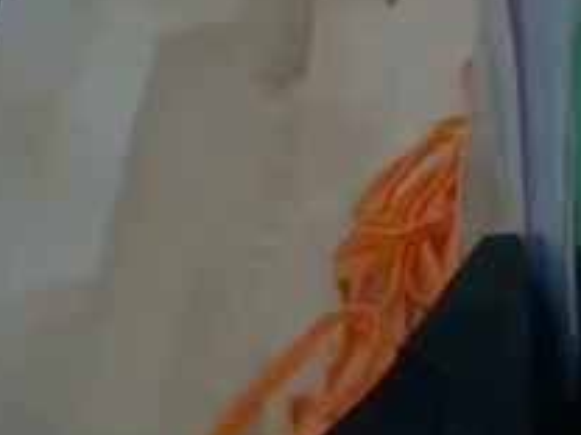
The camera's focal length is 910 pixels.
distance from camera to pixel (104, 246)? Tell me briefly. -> Looking through the camera, pixel (104, 246) is about 392mm away.
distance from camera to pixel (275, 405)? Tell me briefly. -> Looking through the camera, pixel (275, 405) is about 315mm away.
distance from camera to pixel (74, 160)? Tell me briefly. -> Looking through the camera, pixel (74, 160) is about 431mm away.
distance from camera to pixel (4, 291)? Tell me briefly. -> Looking through the camera, pixel (4, 291) is about 401mm away.
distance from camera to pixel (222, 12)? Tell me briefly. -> Looking through the camera, pixel (222, 12) is about 449mm away.
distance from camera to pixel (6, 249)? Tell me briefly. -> Looking through the camera, pixel (6, 249) is about 416mm away.
